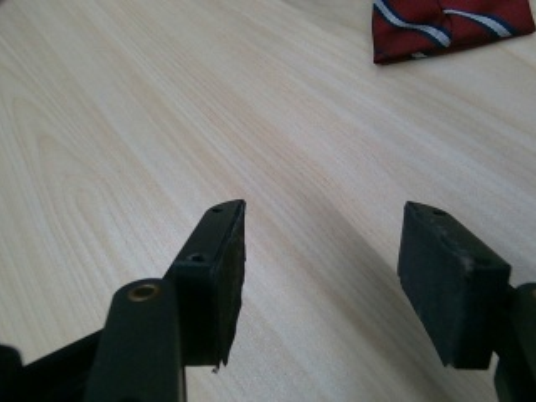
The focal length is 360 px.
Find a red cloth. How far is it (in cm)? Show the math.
Position in the image: (422, 29)
Edges: (372, 31), (533, 31)
Size in the image = 533 - 372 = 161 px
Physical size: about 6.4 cm
Depth = focal length * physical size / size in the image = 360 * 6.4 / 161 = 14.3 cm
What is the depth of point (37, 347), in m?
0.165
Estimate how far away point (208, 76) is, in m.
0.186
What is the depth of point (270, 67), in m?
0.177
